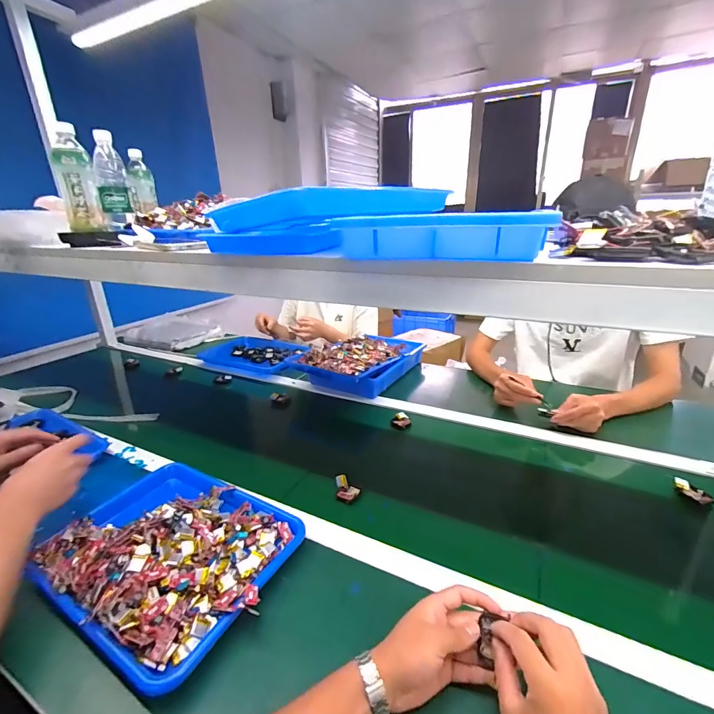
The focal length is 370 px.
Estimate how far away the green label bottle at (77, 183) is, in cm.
73.3
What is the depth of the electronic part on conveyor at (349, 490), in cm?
65.8
